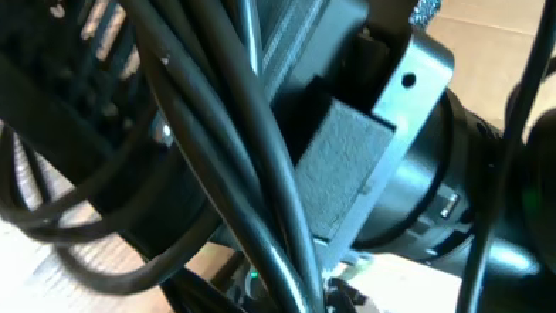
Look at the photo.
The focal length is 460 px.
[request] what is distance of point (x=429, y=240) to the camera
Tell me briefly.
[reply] It's about 5.4 inches away.
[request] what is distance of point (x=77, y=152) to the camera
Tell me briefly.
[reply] It's about 3.6 inches away.
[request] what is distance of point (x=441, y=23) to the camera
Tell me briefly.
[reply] It's about 32.4 inches away.
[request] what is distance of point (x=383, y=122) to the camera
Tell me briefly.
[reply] It's about 3.5 inches away.
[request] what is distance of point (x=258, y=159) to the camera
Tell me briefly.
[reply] It's about 2.9 inches away.
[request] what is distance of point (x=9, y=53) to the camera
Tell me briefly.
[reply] It's about 3.3 inches away.
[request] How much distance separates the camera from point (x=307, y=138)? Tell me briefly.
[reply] Estimated at 3.5 inches.
